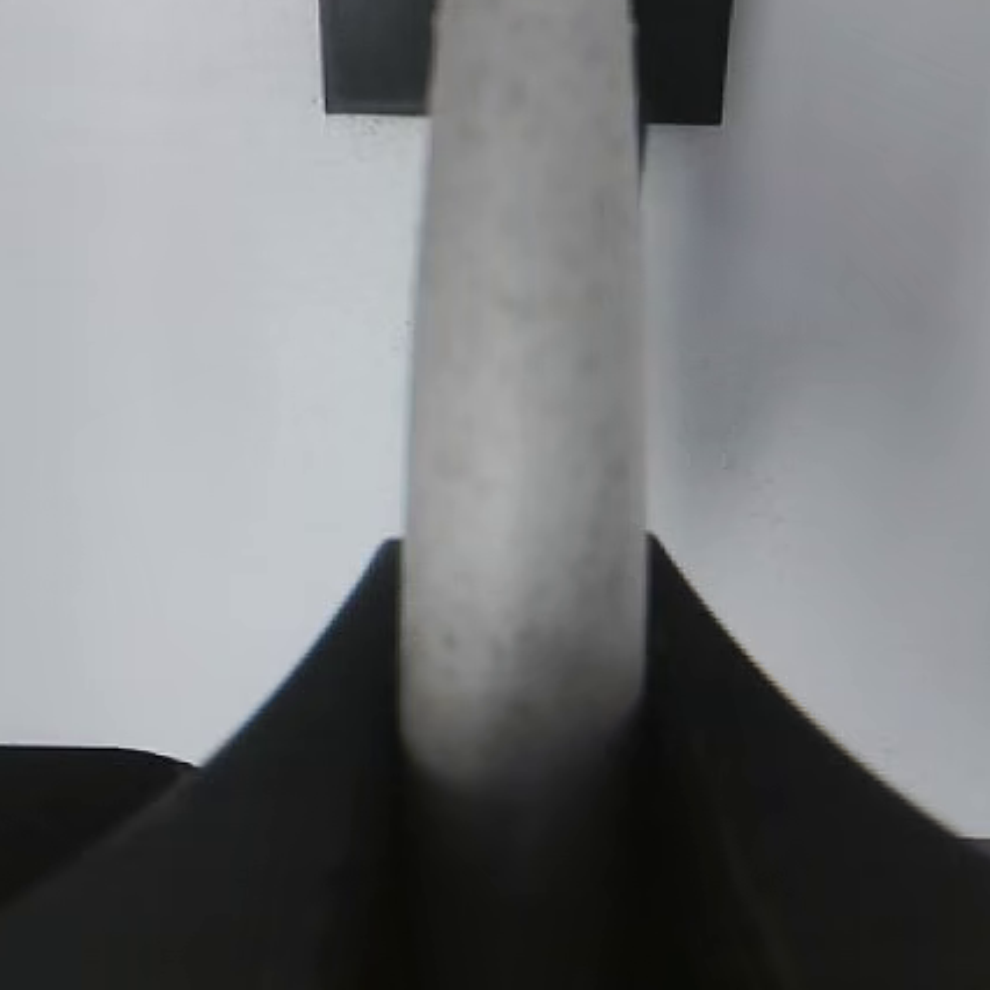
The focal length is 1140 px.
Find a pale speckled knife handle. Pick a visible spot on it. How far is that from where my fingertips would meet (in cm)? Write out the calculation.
Where the fingertips would meet: pixel (521, 629), depth: about 12.1 cm
Pale speckled knife handle: pixel (524, 542), depth: about 8.4 cm
Forward = object depth - fingertip depth = 8.4 - 12.1 = -3.7 cm
Right of the fingertips: about 0.1 cm
Down from the fingertips: about -1.4 cm
Distance = sqrt(forward^2 + right^2 + down^2) = sqrt((-3.7)^2 + 0.1^2 + (-1.4)^2) = 4.0 cm
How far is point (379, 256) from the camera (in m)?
0.245
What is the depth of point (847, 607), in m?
0.284
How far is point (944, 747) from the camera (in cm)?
30.2
